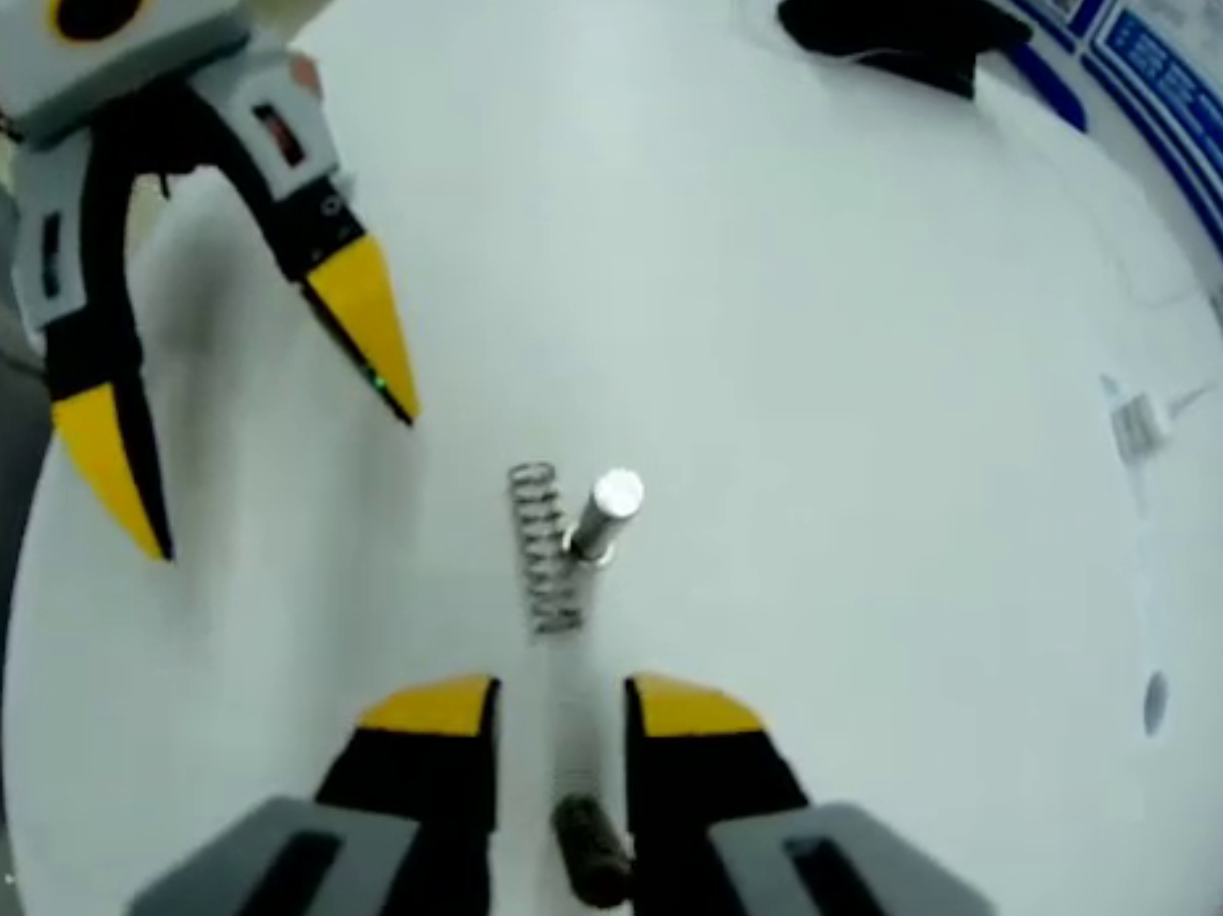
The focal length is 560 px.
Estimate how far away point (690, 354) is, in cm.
20.7
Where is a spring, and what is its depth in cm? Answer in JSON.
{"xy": [535, 493], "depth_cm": 17.8}
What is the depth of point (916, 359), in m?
0.22
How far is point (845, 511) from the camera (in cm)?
18.4
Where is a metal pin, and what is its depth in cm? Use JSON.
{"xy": [616, 498], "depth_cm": 12.0}
